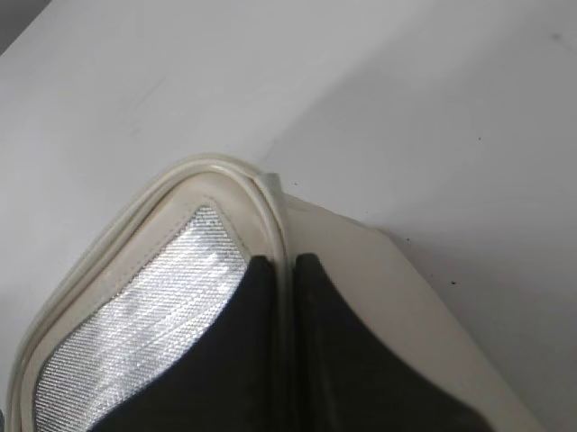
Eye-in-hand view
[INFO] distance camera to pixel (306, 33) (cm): 28.1
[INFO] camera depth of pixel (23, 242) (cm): 38.3
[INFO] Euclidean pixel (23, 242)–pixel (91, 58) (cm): 17.4
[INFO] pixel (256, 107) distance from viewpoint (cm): 28.7
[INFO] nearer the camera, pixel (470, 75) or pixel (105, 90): pixel (470, 75)
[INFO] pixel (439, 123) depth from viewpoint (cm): 22.1
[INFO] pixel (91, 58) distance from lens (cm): 40.8
